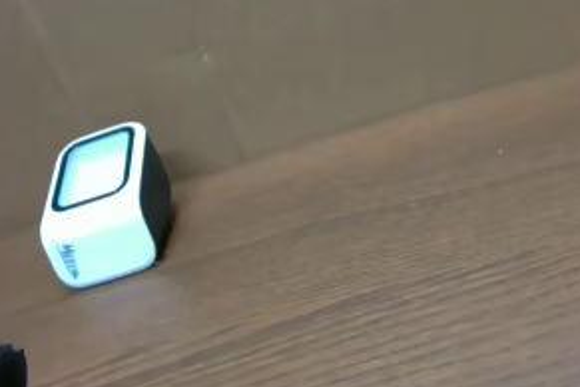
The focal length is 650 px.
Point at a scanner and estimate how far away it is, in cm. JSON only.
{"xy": [106, 208], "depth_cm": 52.0}
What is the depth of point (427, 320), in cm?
37.5
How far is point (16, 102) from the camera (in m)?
0.66
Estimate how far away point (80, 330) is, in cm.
48.8
